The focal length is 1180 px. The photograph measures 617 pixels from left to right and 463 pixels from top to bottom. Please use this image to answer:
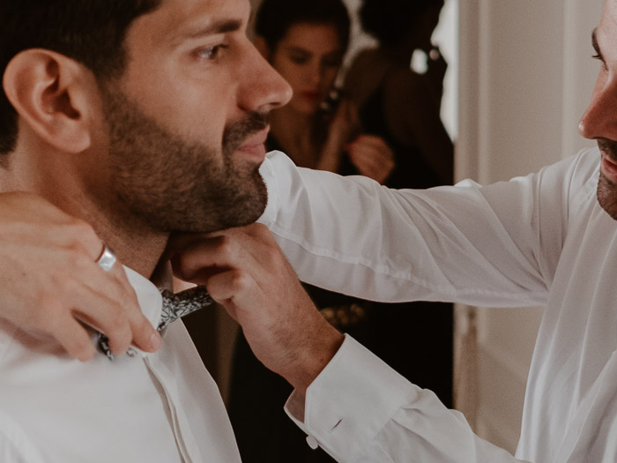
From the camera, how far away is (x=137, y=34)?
1.01m

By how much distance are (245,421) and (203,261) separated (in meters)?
1.76

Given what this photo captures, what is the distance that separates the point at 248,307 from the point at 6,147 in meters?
0.27

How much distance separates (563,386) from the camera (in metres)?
1.54

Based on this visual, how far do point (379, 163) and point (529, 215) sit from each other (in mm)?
1159

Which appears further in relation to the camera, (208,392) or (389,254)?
(389,254)

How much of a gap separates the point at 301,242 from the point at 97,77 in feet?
1.88

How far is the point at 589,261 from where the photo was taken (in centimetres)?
155

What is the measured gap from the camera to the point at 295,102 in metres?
2.97

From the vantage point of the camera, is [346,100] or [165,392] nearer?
[165,392]

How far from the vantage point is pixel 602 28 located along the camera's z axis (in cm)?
147

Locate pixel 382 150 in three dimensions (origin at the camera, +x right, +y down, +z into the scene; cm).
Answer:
(18, -20, 288)

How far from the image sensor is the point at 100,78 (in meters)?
1.01

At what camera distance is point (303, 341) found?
117 cm

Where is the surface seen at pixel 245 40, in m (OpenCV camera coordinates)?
(-0.06, -0.18, 1.10)

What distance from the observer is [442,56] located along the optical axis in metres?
3.16

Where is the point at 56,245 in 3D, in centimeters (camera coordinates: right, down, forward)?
(-20, 1, 91)

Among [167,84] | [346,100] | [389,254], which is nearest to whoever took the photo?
[167,84]

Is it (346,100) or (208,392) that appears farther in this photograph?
(346,100)

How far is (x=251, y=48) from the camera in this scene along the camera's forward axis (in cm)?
109

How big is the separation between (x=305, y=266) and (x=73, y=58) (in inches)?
25.0

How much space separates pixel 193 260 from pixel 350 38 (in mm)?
2061

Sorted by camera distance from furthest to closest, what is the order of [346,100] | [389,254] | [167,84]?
[346,100] → [389,254] → [167,84]
